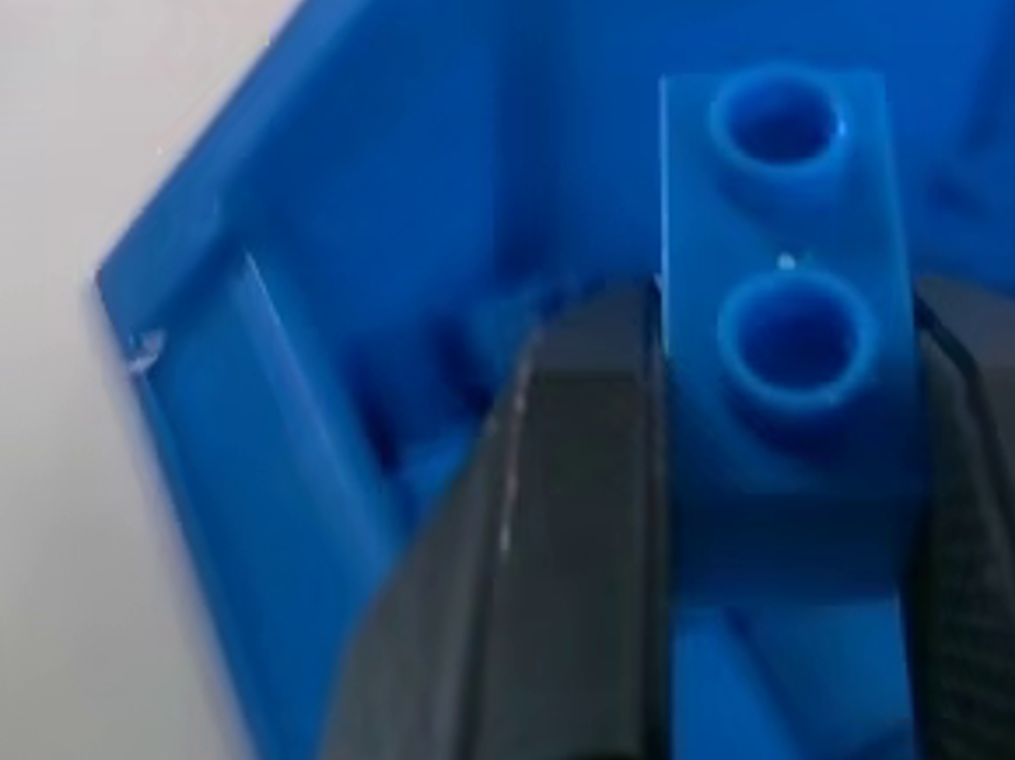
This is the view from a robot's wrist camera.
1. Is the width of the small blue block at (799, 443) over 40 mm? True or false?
False
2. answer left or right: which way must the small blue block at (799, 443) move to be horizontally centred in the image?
Left
